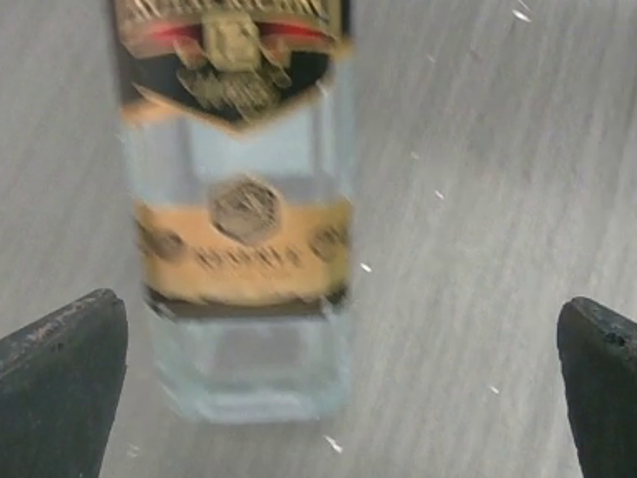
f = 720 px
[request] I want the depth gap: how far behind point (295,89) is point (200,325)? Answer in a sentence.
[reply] The depth of point (200,325) exceeds that of point (295,89) by 1.3 inches.
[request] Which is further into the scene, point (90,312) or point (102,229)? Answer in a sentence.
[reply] Measured from the camera, the farther of point (90,312) and point (102,229) is point (102,229).
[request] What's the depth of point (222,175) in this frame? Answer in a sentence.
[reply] Looking through the camera, point (222,175) is about 8.0 inches away.
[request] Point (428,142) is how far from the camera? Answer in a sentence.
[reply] The image puts point (428,142) at a depth of 13.7 inches.
